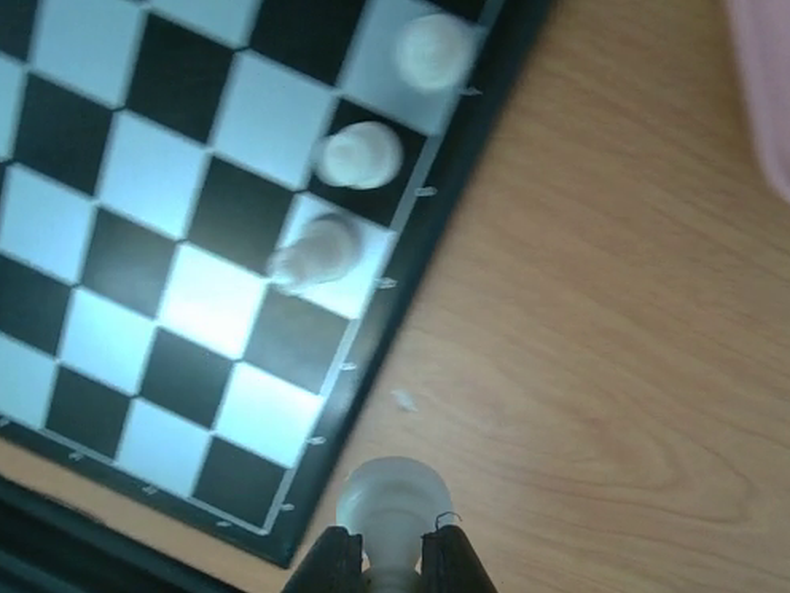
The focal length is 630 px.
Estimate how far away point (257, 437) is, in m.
0.227
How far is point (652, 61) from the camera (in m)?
0.186
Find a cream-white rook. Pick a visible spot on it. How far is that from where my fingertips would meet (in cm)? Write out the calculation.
Where the fingertips would meet: pixel (394, 561), depth ≈ 9.5 cm
Cream-white rook: pixel (435, 53), depth ≈ 17.4 cm
Ahead = object depth − fingertip depth = 17.4 − 9.5 = 7.9 cm
Right of the fingertips ≈ 1.2 cm
Down from the fingertips ≈ -11.4 cm
Total distance = √(ahead² + right² + down²) = √(7.9² + 1.2² + (-11.4)²) = 13.9 cm
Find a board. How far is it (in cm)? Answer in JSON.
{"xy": [102, 126], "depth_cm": 19.8}
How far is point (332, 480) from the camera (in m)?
0.239
